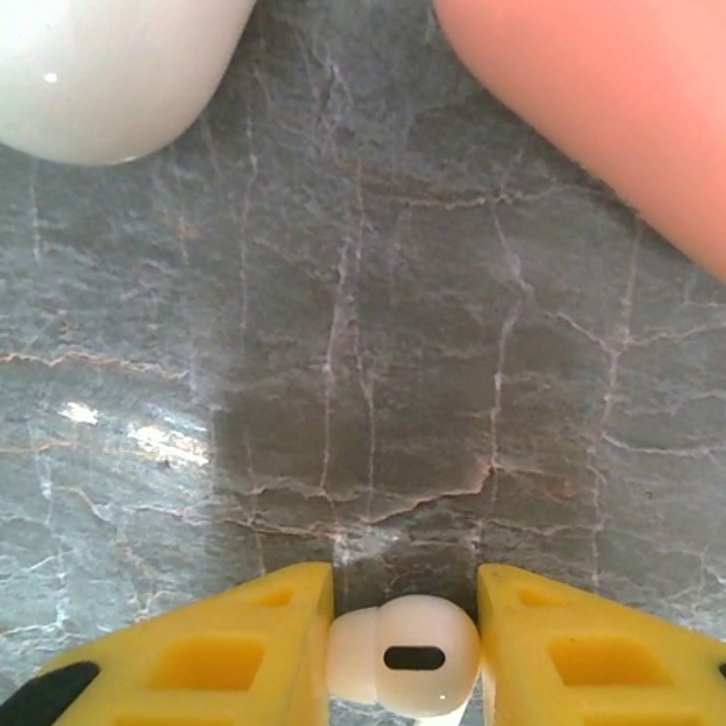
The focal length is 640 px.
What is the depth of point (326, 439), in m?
0.09
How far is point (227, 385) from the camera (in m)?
0.08
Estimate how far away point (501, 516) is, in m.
0.09
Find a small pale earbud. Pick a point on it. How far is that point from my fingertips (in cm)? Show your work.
Where the fingertips would meet: at (408, 592), depth ≈ 9.3 cm
Small pale earbud: at (404, 656), depth ≈ 8.5 cm
Forward = object depth − fingertip depth = 8.5 − 9.3 = -0.8 cm
Right of the fingertips ≈ 0.0 cm
Down from the fingertips ≈ 0.5 cm
Distance = √(forward² + right² + down²) = √((-0.8)² + 0.0² + 0.5²) = 0.9 cm
